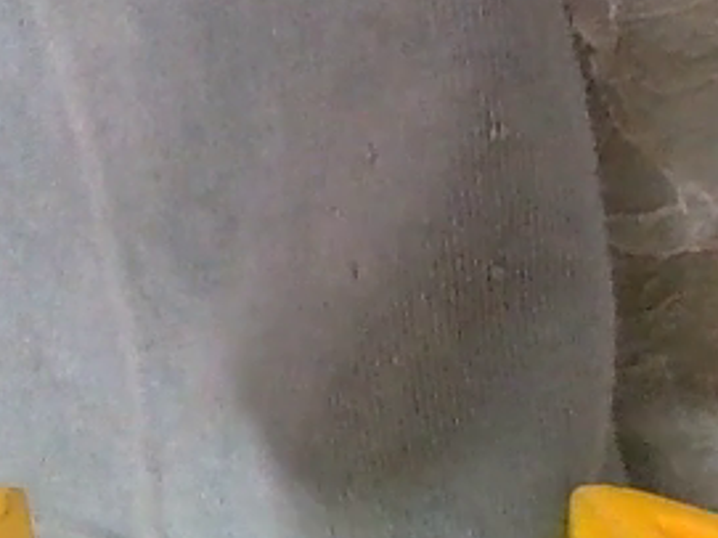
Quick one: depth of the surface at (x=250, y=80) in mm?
It's roughly 102 millimetres from the lens.
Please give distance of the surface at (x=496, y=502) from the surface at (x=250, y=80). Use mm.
It's about 47 millimetres.
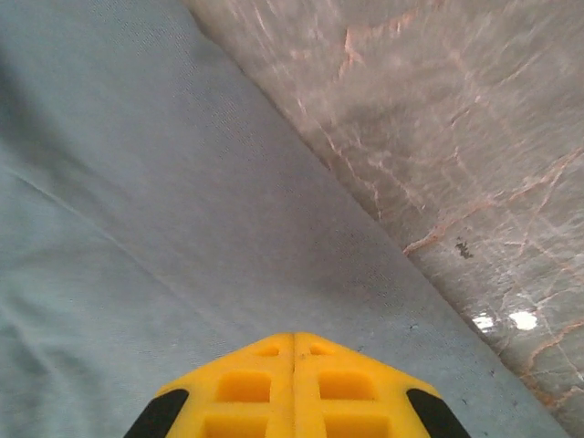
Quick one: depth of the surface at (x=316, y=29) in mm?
It's roughly 114 millimetres from the lens.
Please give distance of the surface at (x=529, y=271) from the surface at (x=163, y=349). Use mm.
It's about 136 millimetres.
